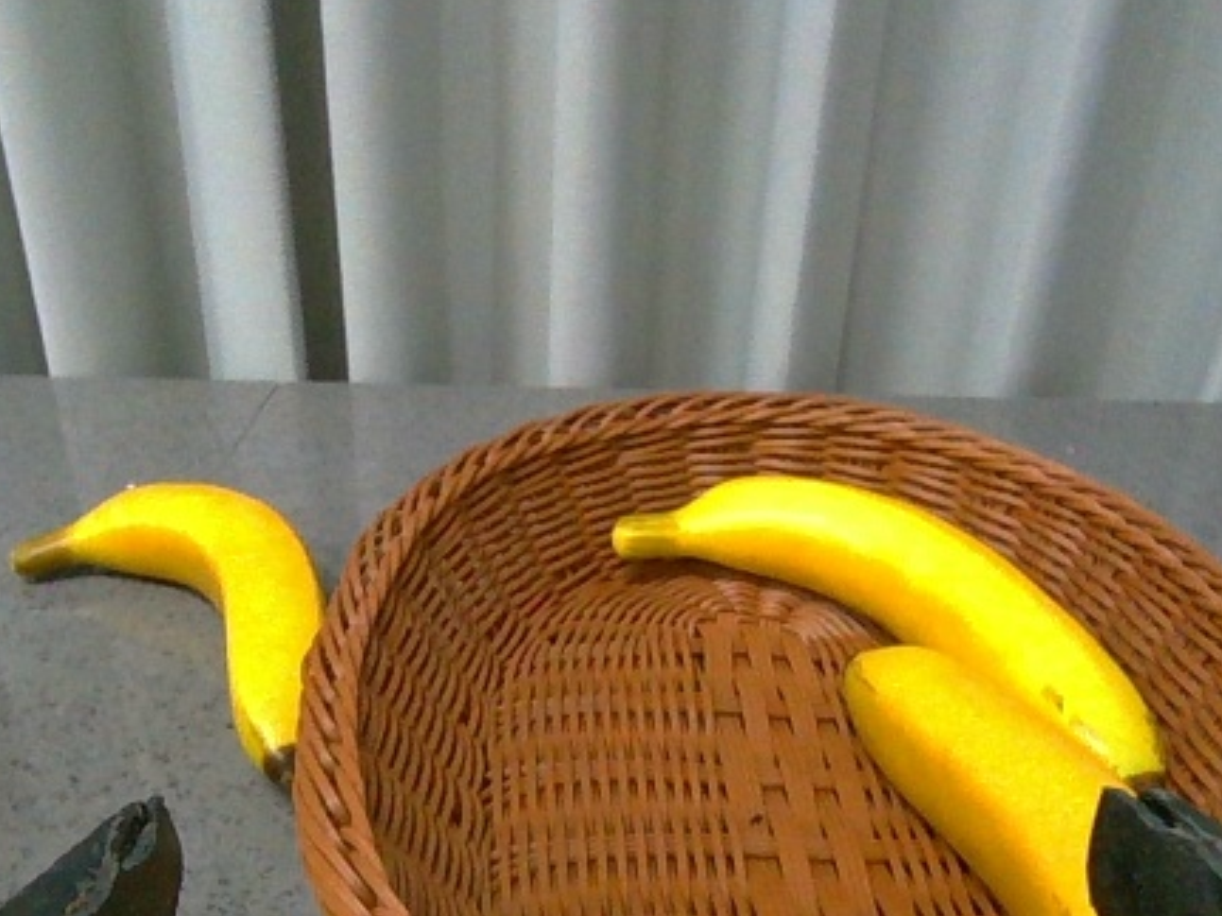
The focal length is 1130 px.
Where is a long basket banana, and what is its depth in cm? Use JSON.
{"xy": [851, 543], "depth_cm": 38.4}
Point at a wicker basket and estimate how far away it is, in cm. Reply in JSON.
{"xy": [625, 883], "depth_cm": 29.4}
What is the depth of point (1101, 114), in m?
0.573
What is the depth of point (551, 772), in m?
0.332
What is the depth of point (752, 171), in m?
0.606
